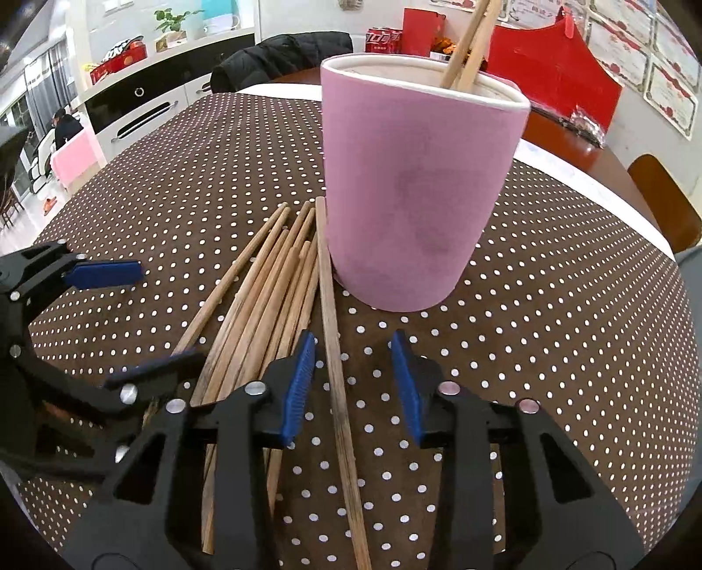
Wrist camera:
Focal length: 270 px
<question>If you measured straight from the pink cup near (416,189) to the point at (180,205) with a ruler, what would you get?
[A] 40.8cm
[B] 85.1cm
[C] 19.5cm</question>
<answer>[C] 19.5cm</answer>
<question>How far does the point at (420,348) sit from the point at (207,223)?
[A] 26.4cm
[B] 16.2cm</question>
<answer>[B] 16.2cm</answer>
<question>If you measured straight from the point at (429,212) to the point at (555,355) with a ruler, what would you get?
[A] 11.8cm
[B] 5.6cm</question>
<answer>[A] 11.8cm</answer>
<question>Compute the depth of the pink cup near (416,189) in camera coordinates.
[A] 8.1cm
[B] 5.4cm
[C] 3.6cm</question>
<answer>[A] 8.1cm</answer>
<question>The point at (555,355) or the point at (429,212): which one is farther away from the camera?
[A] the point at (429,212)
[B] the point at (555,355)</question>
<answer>[B] the point at (555,355)</answer>
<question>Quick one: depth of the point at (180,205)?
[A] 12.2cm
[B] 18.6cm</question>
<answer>[B] 18.6cm</answer>
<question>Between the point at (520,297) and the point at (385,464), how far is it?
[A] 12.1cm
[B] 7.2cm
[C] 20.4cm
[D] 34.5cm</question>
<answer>[A] 12.1cm</answer>
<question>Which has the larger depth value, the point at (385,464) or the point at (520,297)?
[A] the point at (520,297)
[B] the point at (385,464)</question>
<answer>[A] the point at (520,297)</answer>
